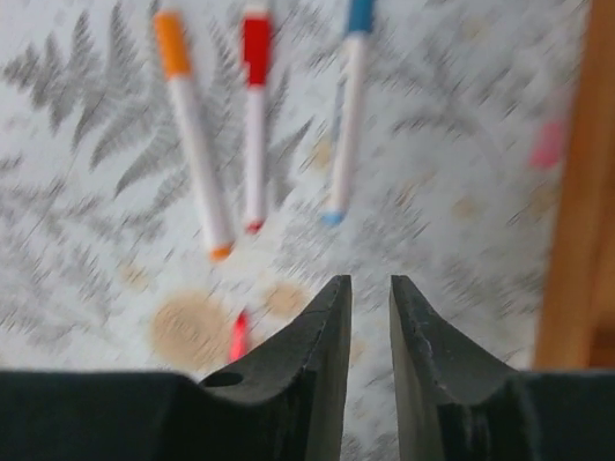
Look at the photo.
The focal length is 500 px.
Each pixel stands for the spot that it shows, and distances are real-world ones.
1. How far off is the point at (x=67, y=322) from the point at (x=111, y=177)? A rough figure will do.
9 centimetres
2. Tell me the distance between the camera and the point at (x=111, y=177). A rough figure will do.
27 centimetres
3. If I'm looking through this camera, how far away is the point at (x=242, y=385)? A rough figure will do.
7 centimetres
